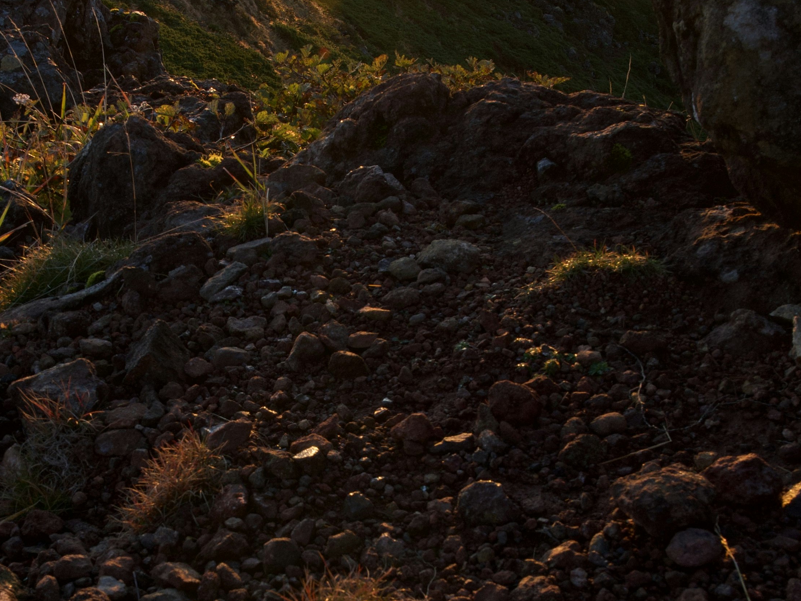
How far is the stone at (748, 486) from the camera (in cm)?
442.6
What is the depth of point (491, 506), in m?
4.621
